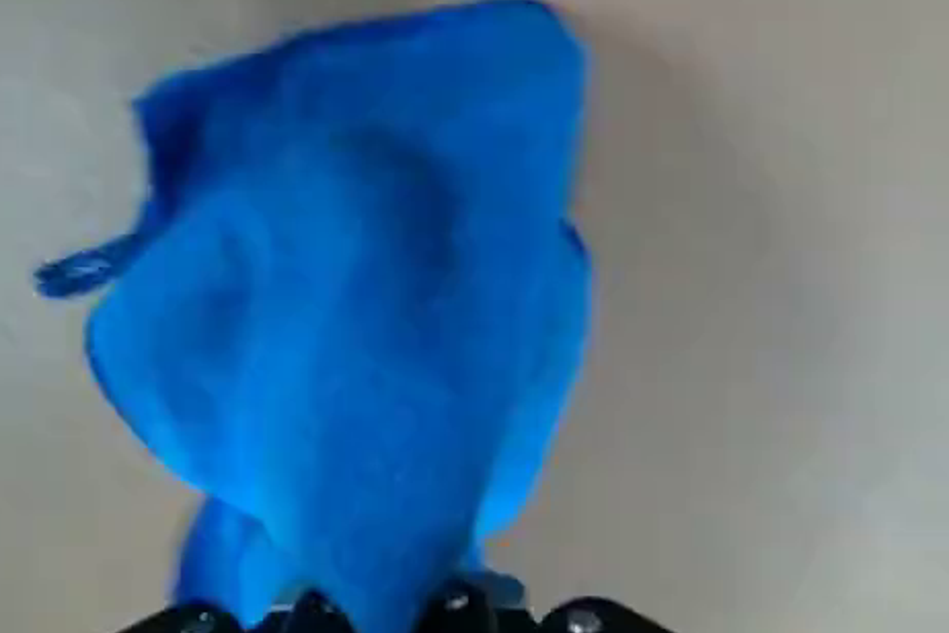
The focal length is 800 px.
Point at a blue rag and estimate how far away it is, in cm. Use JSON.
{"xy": [333, 331], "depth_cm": 16.5}
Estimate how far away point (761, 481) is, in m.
0.187
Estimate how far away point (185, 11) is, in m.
0.199
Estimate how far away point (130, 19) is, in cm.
20.3
